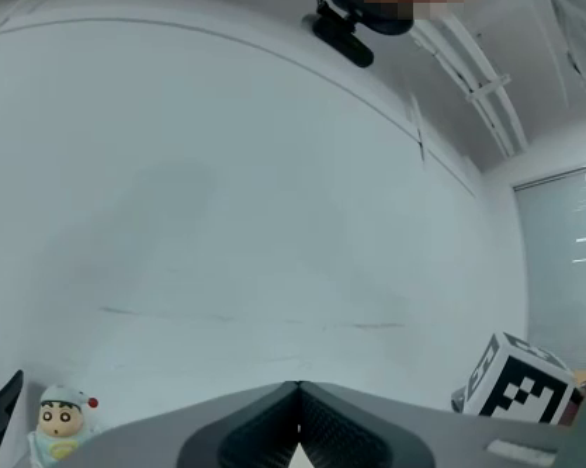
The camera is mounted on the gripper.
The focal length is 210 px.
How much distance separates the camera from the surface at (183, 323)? roughly 445 mm
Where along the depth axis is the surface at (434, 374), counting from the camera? roughly 809 mm
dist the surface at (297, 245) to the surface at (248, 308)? roughly 239 mm
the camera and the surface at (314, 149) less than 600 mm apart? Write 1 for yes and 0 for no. 0
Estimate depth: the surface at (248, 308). roughly 524 mm
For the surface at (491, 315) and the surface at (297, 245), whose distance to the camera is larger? the surface at (491, 315)
